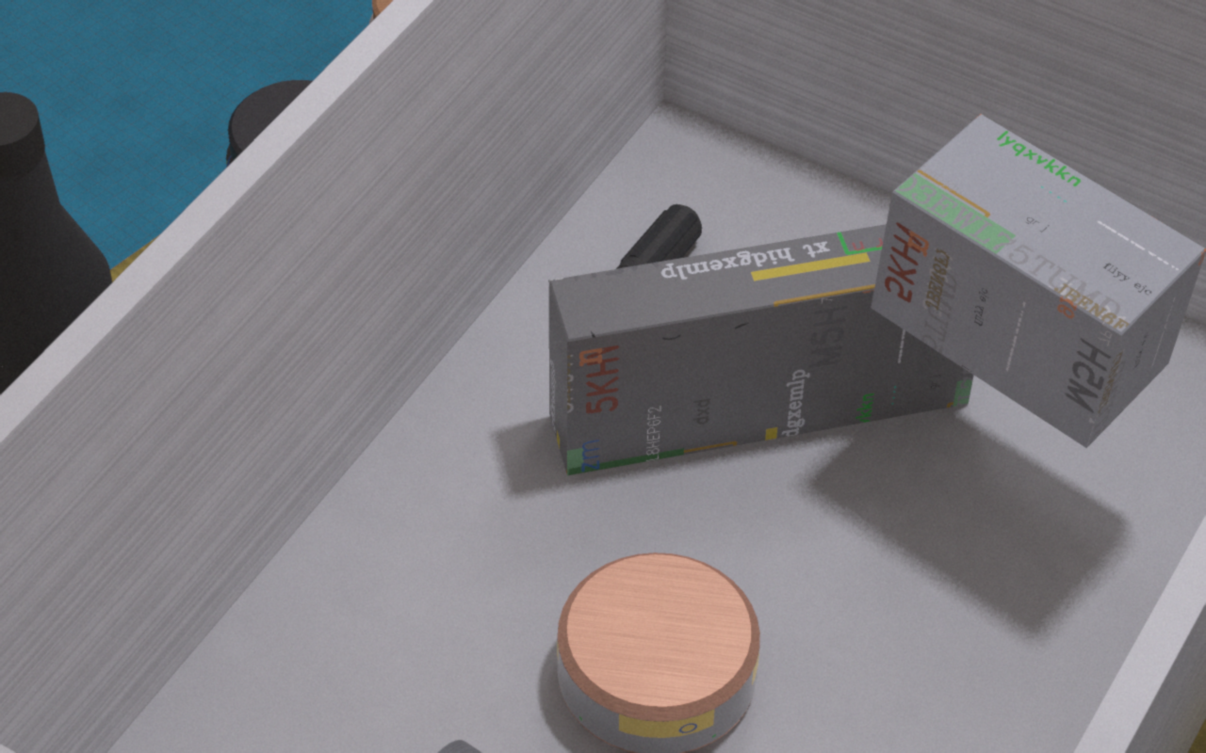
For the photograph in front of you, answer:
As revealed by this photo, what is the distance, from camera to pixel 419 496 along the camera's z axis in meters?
1.136

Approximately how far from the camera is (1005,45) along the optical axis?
3.800ft

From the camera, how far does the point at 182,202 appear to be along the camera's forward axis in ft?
8.360

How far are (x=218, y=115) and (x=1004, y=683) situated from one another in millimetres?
1710

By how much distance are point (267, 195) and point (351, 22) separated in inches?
70.54

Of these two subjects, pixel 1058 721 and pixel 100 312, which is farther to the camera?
pixel 1058 721

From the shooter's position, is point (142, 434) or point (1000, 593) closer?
point (142, 434)

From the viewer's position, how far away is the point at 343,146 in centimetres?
101.2

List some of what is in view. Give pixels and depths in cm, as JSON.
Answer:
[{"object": "box", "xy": [732, 352], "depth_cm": 110.5}]

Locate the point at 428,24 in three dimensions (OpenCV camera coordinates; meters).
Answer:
(-0.072, -0.145, 1.034)

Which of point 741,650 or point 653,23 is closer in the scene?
point 741,650

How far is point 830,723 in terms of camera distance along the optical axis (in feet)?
3.476

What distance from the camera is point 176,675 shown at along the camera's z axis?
42.18 inches

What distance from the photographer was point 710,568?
1068 mm

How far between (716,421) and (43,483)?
0.342m

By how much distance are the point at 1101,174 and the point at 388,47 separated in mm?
365

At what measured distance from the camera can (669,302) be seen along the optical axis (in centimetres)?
108.8

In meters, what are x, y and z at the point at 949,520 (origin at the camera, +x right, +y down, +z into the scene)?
(0.156, 0.065, 1.130)
